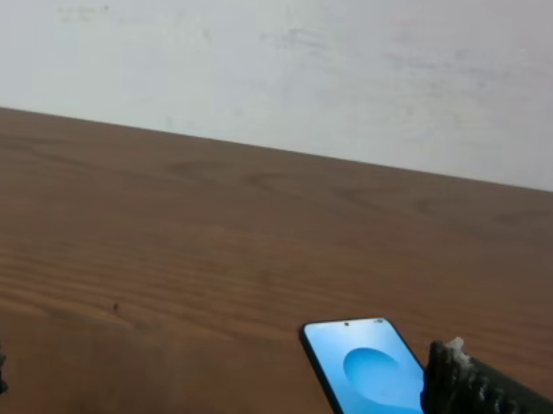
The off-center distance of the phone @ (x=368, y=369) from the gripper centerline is 10.4 centimeters right.
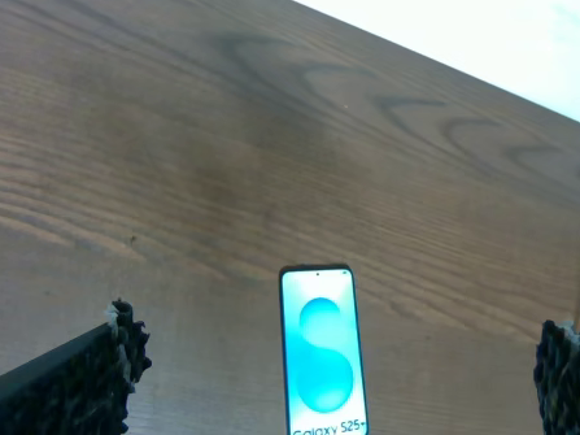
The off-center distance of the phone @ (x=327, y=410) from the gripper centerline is 1.4 centimeters left.
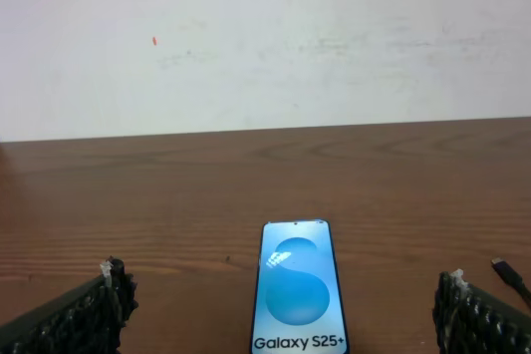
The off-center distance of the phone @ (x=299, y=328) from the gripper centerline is 1.2 centimeters right.
